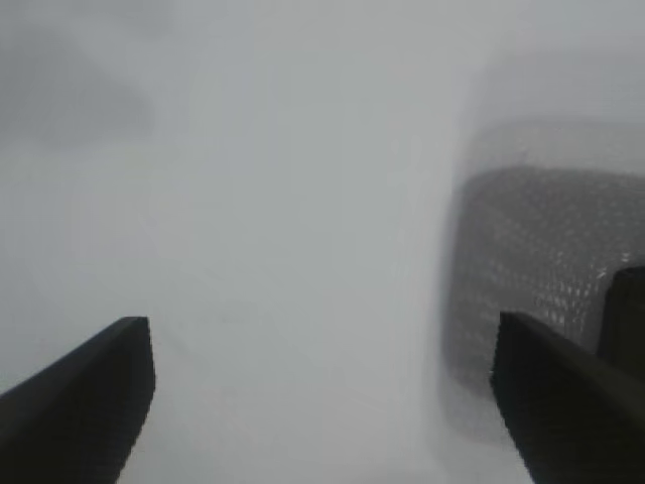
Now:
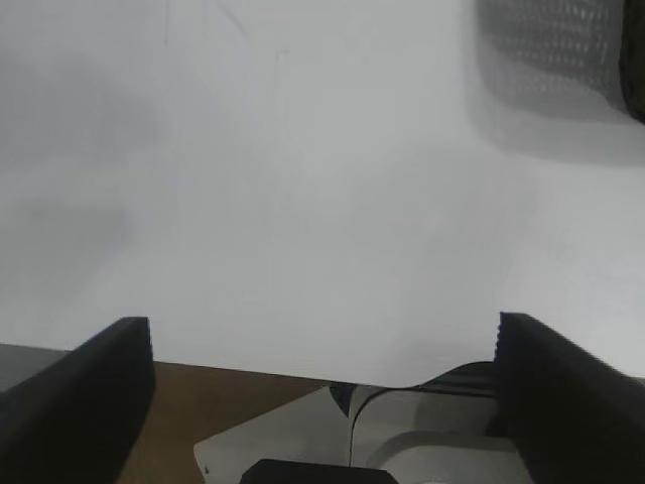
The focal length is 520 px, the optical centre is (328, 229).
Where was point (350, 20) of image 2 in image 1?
[313, 368]
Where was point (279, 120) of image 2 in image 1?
[243, 466]
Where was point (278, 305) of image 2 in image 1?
out of view
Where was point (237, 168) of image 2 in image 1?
out of view
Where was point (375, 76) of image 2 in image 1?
[338, 420]
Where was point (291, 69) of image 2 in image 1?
[254, 417]
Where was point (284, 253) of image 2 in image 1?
out of view
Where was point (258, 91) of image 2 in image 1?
[221, 440]
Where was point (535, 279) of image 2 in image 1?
out of view
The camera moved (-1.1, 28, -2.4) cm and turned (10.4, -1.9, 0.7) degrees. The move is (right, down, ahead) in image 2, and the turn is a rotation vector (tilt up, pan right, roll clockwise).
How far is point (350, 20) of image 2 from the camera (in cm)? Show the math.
In image 1: (313, 368)
Lens distortion: small
With the camera's turn undone = (313, 368) rotated by (-10.4, 1.9, -0.7) degrees = (332, 476)
Shift in y = 476 - 20 = 456 px
Pixels from centre = 476 - 229 = 247 px
Depth = (focal length × move down - pixels from centre × move ahead) / shift = (520 × 28 - 247 × (-2.4)) / 456 = (14560 - (-592.8)) / 456 = 15152.8 / 456 = 33.2 cm
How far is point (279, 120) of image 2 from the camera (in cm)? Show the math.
In image 1: (243, 466)
Lens distortion: small
With the camera's turn undone = (243, 466) rotated by (-10.4, 1.9, -0.7) degrees = (256, 591)
Shift in y = 591 - 120 = 471 px
Pixels from centre = 591 - 229 = 362 px
Depth = (focal length × move down - pixels from centre × move ahead) / shift = (520 × 28 - 362 × (-2.4)) / 471 = (14560 - (-868.8)) / 471 = 15428.8 / 471 = 32.8 cm
